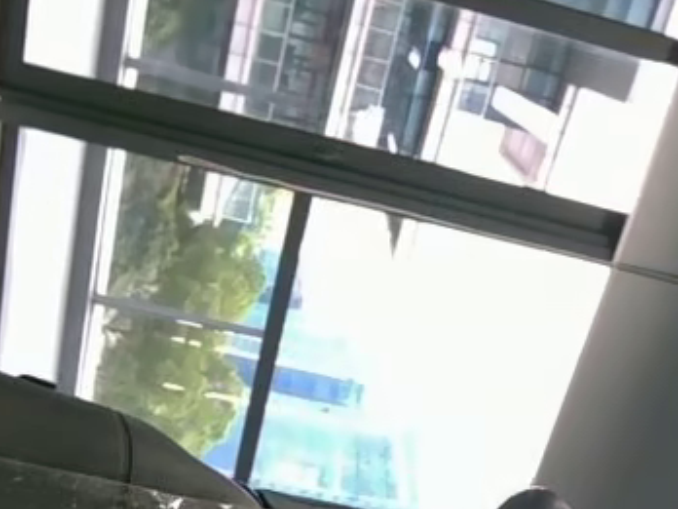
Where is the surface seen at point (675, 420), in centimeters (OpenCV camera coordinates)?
(115.4, 56.7, 290.9)

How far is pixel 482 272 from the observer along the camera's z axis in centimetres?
293.1

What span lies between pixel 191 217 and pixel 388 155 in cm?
69.1

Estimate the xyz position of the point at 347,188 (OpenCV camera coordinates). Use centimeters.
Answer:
(3.2, -21.4, 288.3)

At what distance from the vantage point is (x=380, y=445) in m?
3.142

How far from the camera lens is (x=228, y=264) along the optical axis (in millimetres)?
3004

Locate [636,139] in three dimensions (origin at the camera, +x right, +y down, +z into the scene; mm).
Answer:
(954, -368, 2789)

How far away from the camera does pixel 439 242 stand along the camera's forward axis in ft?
9.585

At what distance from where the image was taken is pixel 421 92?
2824 millimetres

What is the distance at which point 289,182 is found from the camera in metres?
2.886

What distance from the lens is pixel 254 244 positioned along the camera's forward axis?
2980 mm

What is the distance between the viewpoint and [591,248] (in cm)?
285.8

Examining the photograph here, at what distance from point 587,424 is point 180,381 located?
1.447m

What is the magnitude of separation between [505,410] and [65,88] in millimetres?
1822

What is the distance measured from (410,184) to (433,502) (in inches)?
47.05

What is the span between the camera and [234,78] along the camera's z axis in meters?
2.848

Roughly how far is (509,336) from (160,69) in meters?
1.448

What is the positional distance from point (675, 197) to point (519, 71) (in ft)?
2.081
